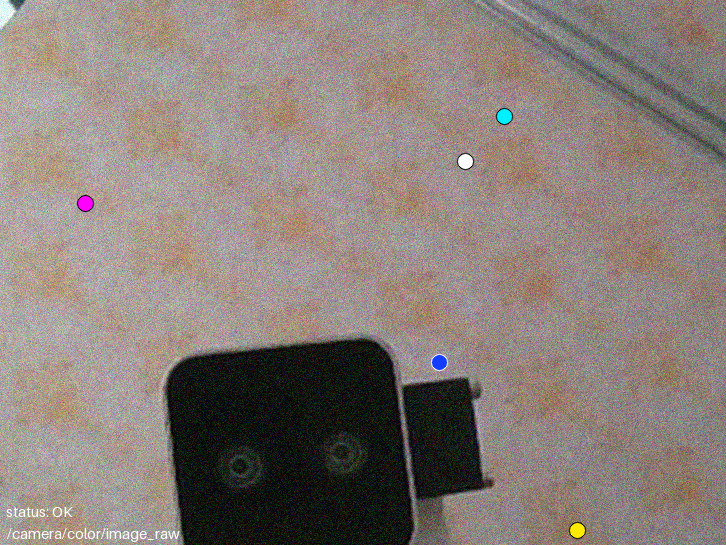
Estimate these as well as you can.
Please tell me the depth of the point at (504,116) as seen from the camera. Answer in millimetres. 846
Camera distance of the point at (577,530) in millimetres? 755
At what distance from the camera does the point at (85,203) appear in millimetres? 847
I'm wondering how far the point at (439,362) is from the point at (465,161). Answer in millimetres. 168
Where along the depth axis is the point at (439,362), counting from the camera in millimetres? 795
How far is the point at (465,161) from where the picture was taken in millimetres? 838
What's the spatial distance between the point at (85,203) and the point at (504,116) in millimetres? 341
